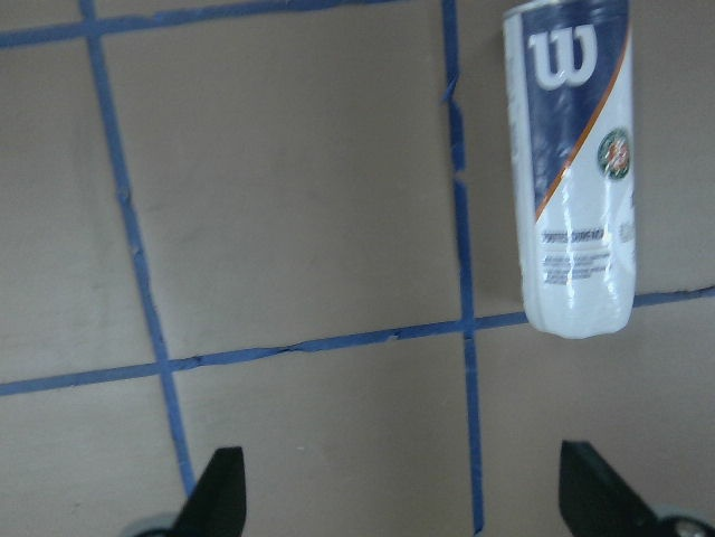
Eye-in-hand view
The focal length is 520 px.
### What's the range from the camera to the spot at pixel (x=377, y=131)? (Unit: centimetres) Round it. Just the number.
37

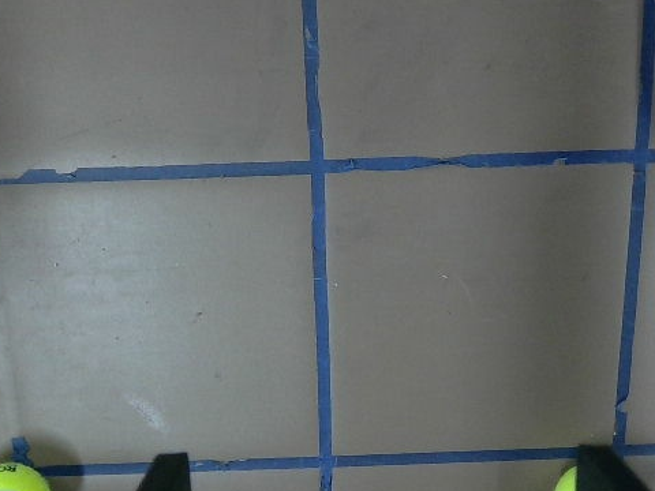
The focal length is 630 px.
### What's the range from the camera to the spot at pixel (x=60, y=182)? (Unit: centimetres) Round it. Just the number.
46

